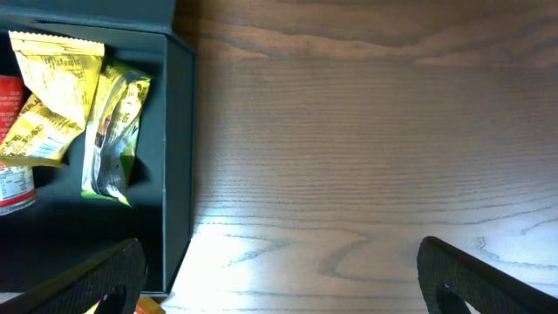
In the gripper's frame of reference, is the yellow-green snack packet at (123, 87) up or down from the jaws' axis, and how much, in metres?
up 0.03 m
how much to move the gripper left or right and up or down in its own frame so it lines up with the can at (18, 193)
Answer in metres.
left 0.20 m; down 0.04 m
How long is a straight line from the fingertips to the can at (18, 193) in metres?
approximately 0.23 m
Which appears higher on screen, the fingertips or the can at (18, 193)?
the can at (18, 193)
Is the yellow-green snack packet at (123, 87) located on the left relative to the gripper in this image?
yes
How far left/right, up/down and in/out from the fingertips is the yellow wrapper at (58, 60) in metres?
left 0.15 m; up 0.05 m; forward 0.13 m
